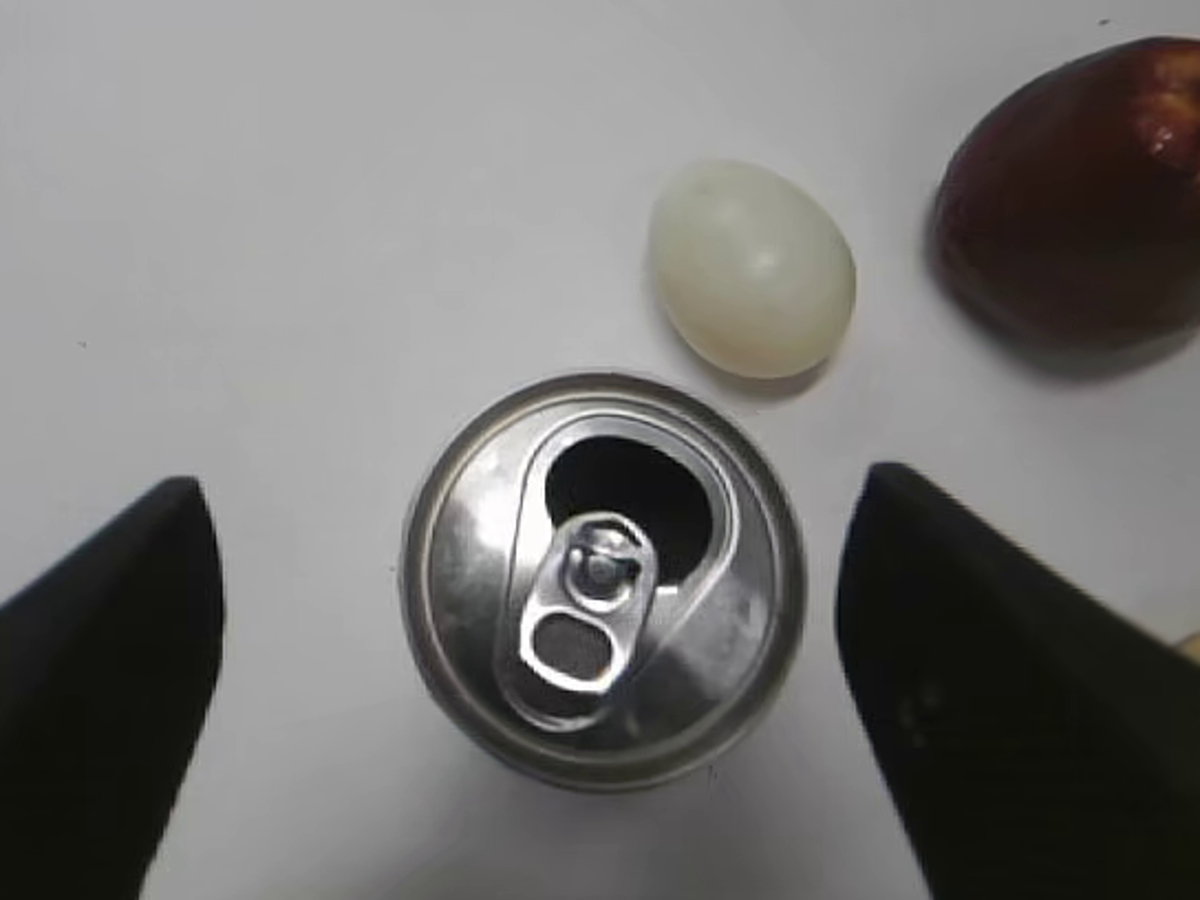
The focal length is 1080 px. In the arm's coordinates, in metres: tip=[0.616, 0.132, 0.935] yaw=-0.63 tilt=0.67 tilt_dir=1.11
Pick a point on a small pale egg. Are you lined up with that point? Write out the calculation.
Small pale egg: at (751, 270)
Going straight down, the gripper lands at: (601, 577)
Offset right in the picture ≈ 0.035 m
Offset up in the picture ≈ 0.062 m
Picture right, in the arm's axes = (cos(yaw), sin(yaw)) = (cos(-0.63), sin(-0.63)) = (0.808, -0.589)
Picture up, in the arm's axes = (-sin(yaw), cos(yaw)) = (0.589, 0.808)
Move = offset right × picture right + offset up × picture up = 0.035 × (0.808, -0.589) + 0.062 × (0.589, 0.808) = (0.065, 0.029) m
New position = tip + move = (0.616, 0.132) + (0.065, 0.029) = (0.681, 0.161) m
Distance to move = √(0.065² + 0.029²) = 0.071 m
Lined up (within 0.02 m)? 0.071 ≥ 0.02, so no
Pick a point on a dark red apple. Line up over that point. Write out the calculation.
Dark red apple: at (1097, 188)
Going straight down, the gripper lands at: (601, 577)
Offset right in the picture ≈ 0.100 m
Offset up in the picture ≈ 0.072 m
Picture right, in the arm's axes = (cos(yaw), sin(yaw)) = (cos(-0.63), sin(-0.63)) = (0.808, -0.589)
Picture up, in the arm's axes = (-sin(yaw), cos(yaw)) = (0.589, 0.808)
Move = offset right × picture right + offset up × picture up = 0.100 × (0.808, -0.589) + 0.072 × (0.589, 0.808) = (0.123, -0.001) m
New position = tip + move = (0.616, 0.132) + (0.123, -0.001) = (0.739, 0.131) m
Distance to move = √(0.123² + (-0.001)²) = 0.123 m
Lined up before the move (within 0.02 m)? 0.123 ≥ 0.02, so no
